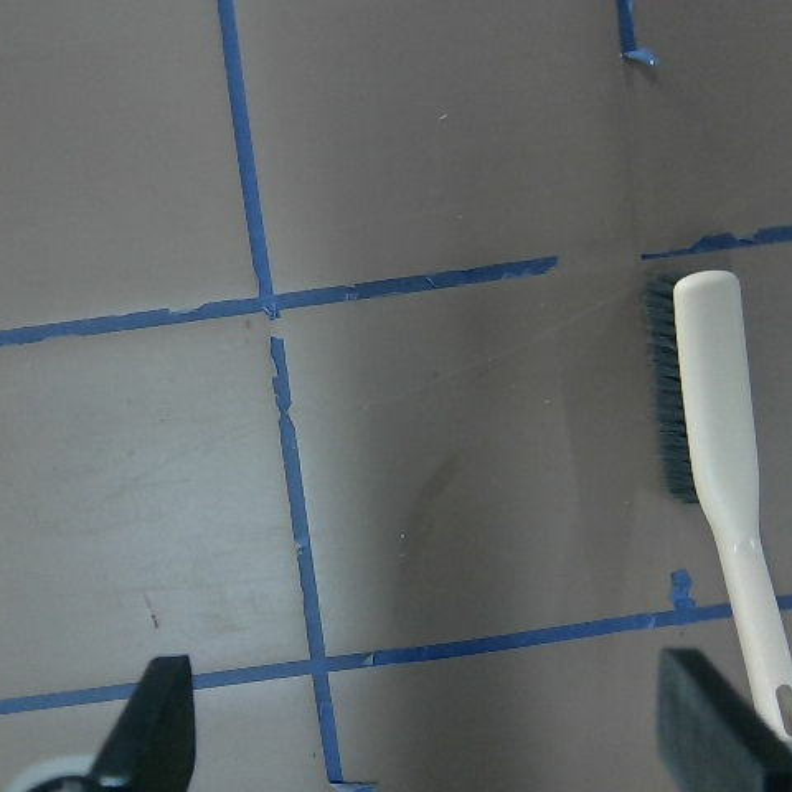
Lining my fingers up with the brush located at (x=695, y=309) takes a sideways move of 17.6 cm to the right.
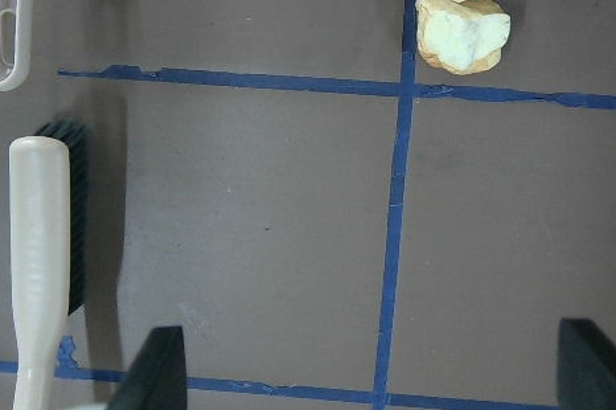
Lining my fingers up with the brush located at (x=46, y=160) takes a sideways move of 19.1 cm to the left.
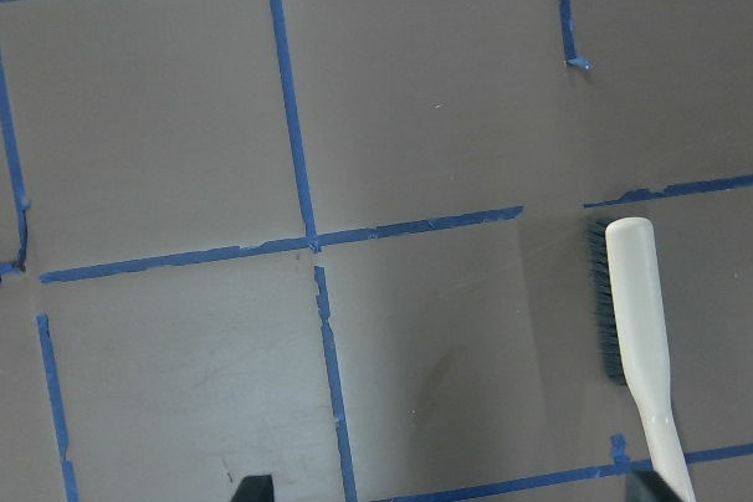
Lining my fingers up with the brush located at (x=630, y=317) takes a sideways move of 16.6 cm to the right.
